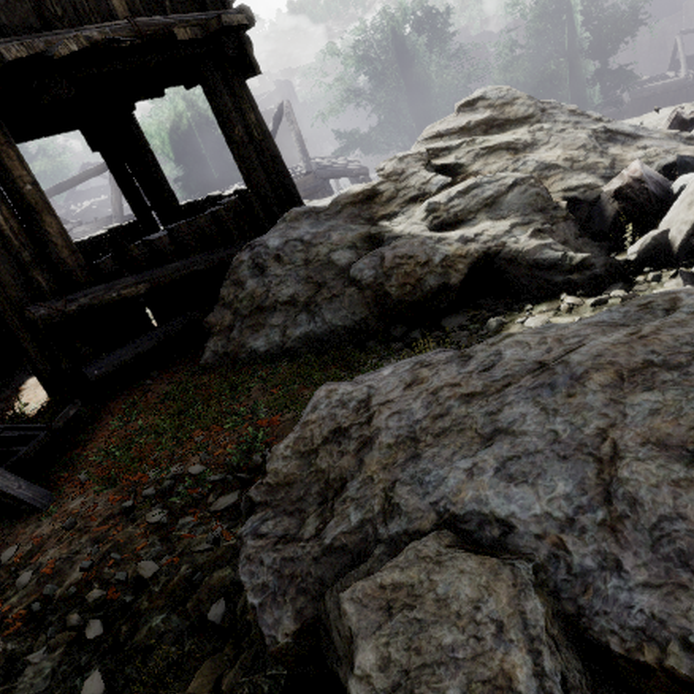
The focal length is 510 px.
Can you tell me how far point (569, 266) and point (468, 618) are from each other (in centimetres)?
338

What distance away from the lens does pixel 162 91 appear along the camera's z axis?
26.6ft

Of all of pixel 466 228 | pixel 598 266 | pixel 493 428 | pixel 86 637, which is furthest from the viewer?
pixel 466 228

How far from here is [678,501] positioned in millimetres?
1186

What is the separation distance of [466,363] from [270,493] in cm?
98

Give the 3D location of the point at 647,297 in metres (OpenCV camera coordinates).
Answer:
(1.20, -0.20, 1.95)

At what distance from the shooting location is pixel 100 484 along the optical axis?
3.74 meters

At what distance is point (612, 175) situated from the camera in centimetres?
482

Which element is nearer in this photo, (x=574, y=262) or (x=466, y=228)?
(x=574, y=262)

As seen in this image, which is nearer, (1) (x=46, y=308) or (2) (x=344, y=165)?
(1) (x=46, y=308)

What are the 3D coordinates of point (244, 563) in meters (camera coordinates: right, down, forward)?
(-0.37, 0.81, 1.85)

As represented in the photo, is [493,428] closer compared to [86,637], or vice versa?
[493,428]

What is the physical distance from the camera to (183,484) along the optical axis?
10.7 feet

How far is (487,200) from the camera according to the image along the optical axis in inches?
184

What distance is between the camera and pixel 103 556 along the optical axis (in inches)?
116

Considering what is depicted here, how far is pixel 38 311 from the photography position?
5.01m

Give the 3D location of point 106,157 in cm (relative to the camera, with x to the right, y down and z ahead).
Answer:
(-374, -294, 879)

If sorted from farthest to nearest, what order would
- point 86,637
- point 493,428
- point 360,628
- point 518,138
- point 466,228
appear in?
point 518,138, point 466,228, point 86,637, point 493,428, point 360,628

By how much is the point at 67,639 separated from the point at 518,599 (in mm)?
2389

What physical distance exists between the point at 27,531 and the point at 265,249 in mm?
3114

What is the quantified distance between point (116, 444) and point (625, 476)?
394 cm

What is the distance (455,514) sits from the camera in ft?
4.79

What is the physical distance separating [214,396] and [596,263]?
319cm
